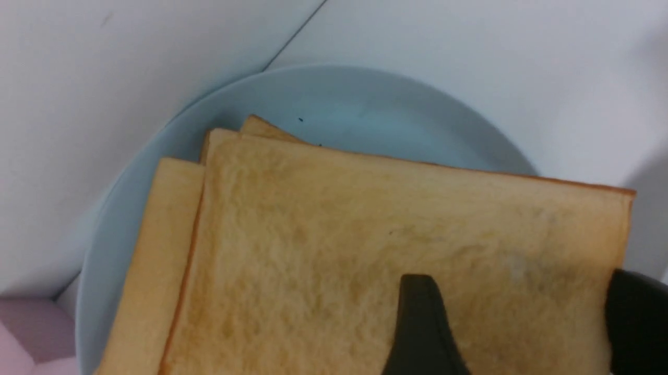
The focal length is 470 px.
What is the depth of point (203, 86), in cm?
20.1
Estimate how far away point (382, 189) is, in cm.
13.9
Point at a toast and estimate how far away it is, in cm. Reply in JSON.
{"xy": [325, 220], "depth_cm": 14.2}
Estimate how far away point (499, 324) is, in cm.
12.4
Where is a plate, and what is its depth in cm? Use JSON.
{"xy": [360, 110], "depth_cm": 19.7}
